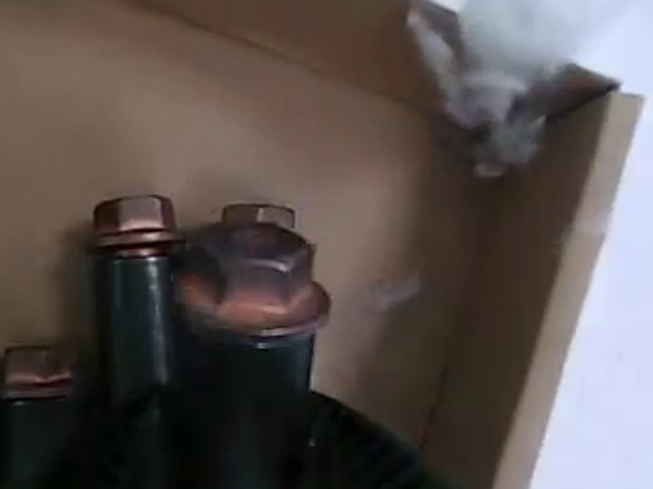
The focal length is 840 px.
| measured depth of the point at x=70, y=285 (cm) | 17.0 |
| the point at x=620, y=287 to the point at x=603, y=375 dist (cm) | 2.1 |
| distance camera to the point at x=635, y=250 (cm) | 20.0 |
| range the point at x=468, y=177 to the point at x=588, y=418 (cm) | 6.0 |
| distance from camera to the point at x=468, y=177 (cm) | 18.7 |
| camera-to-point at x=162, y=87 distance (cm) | 18.0 |
